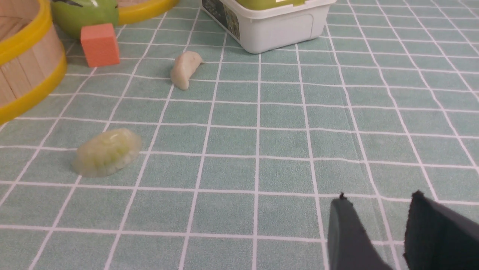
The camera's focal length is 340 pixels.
the dumpling seen at (109, 152) width ... 3.3 cm
